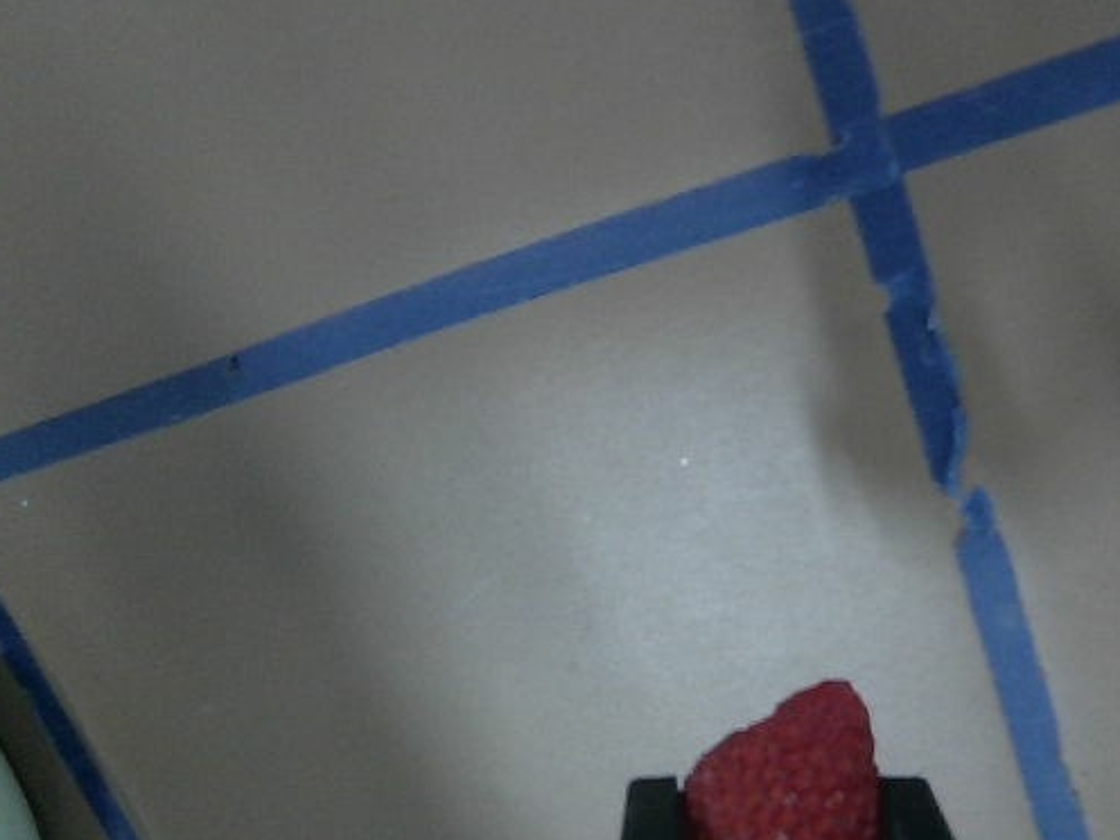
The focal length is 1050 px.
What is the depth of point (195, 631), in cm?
24.8
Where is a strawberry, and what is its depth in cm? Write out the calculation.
Location: (782, 800)
Edges: (694, 836), (877, 827)
Apparent size = √((877 − 694)² + (836 − 827)²) = 183 px
Real size ≈ 2.4 cm
Depth = focal length × real size / apparent size = 1050 × 2.4 / 183 = 13.8 cm
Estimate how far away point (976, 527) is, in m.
0.20
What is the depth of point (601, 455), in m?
0.21
